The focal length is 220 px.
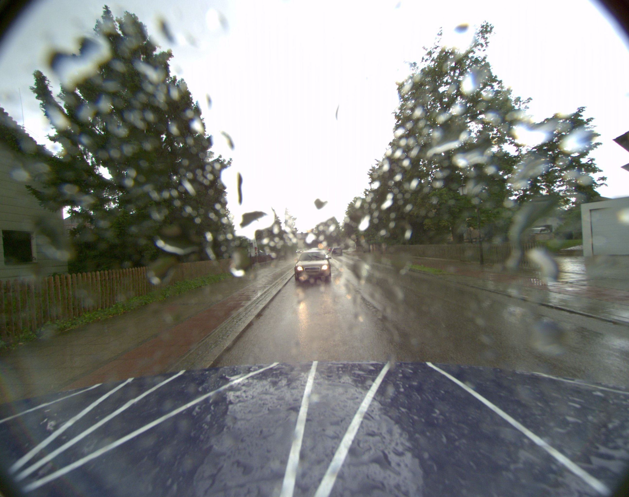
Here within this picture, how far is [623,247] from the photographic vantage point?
32.5ft

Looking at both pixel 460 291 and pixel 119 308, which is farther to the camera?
pixel 460 291

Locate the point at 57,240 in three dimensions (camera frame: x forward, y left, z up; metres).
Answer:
(8.76, 10.25, 0.43)

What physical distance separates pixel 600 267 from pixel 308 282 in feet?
45.5

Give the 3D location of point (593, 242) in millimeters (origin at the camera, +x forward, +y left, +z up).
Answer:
(10641, -13363, 421)

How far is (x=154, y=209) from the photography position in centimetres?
742

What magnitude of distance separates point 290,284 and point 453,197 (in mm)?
13267

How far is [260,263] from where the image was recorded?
1963cm

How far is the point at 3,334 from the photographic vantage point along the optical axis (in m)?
3.96

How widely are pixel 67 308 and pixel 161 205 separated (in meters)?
4.24

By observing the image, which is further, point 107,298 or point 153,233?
point 153,233

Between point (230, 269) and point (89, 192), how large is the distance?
692 cm

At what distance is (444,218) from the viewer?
52.7 ft

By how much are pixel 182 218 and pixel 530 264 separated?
15358 mm

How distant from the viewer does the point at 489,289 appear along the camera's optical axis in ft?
23.9

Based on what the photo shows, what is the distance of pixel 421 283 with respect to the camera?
8819 millimetres

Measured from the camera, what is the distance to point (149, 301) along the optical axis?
21.3 ft

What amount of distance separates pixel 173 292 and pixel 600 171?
80.6 ft

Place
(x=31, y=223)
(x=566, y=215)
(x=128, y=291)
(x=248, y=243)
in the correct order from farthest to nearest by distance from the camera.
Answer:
(x=566, y=215) → (x=248, y=243) → (x=31, y=223) → (x=128, y=291)

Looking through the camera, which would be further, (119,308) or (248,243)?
(248,243)

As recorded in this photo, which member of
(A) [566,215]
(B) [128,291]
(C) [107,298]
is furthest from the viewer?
(A) [566,215]

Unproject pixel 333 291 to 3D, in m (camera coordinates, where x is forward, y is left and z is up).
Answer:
(8.31, -0.66, -1.53)

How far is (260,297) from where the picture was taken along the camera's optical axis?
728cm
